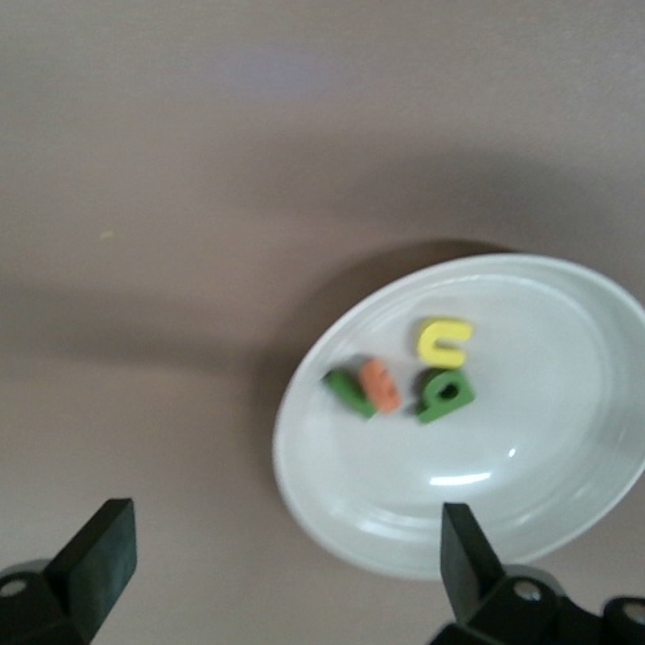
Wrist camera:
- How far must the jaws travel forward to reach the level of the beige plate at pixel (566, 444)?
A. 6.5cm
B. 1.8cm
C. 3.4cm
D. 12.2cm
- D. 12.2cm
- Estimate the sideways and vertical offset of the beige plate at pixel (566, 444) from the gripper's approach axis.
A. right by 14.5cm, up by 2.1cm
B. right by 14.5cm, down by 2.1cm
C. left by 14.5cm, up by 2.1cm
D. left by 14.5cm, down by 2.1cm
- B. right by 14.5cm, down by 2.1cm
